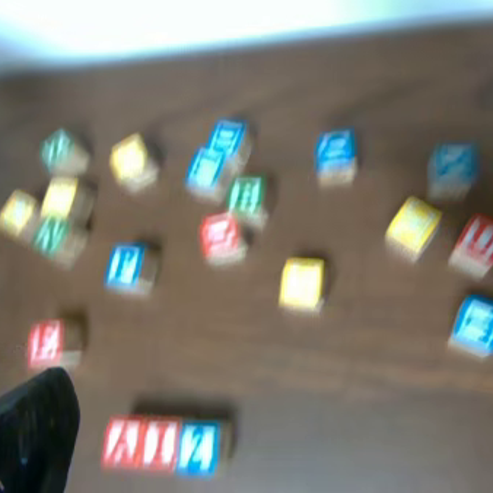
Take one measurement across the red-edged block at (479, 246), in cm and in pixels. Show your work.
Actual span ≈ 4.6 cm
Edges: (466, 273), (492, 221)
Span in pixels = √((492 - 466)² + (273 - 221)²) = 58 px
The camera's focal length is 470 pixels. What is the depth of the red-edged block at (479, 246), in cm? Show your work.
Distance = focal length · actual span / span in pixels = 470 · 4.6 / 58 = 37.3 cm
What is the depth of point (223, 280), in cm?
41.6
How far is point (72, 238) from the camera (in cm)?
43.7
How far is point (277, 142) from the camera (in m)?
0.45
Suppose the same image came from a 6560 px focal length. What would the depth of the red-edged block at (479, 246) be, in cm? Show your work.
Distance = focal length · actual span / span in pixels = 6560 · 4.6 / 58 = 520.3 cm
